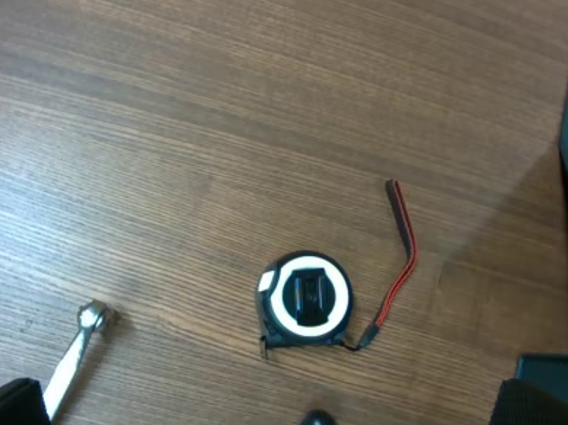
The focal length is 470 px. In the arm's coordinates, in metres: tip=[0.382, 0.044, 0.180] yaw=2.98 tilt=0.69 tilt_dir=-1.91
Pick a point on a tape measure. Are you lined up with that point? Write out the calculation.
Tape measure: pixel (303, 288)
Going straight down, the gripper lands at: (222, 360)
Error right in the picture: about 0.042 m
Error up in the picture: about 0.040 m
Picture right, in the arm's axes = (cos(yaw), sin(yaw)) = (cos(2.98), sin(2.98)) = (-0.987, 0.161)
Picture up, in the arm's axes = (-sin(yaw), cos(yaw)) = (-0.161, -0.987)
Move = error right * picture right + error up * picture up = 0.042 * (-0.987, 0.161) + 0.040 * (-0.161, -0.987) = (-0.048, -0.033) m
New position = tip + move = (0.382, 0.044) + (-0.048, -0.033) = (0.334, 0.011) m
Length of the move = sqrt((-0.048)^2 + (-0.033)^2) = 0.058 m
Lined up (within 0.02 m)? 0.058 >= 0.02, so no
